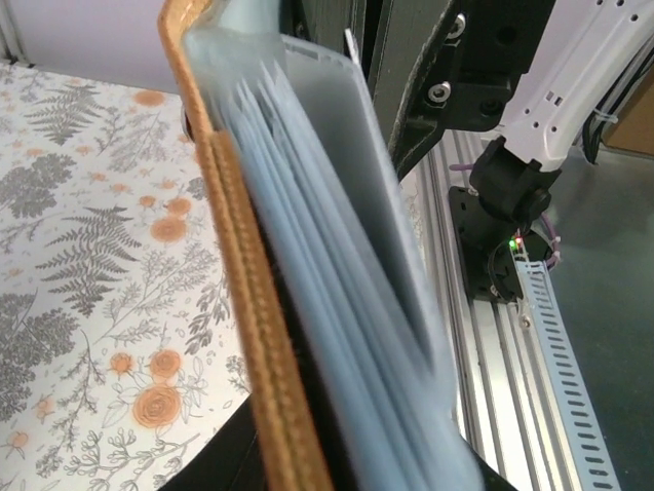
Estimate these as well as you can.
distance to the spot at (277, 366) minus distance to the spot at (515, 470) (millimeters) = -341
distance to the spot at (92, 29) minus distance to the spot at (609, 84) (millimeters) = 317
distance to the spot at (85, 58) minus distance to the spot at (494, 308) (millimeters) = 231
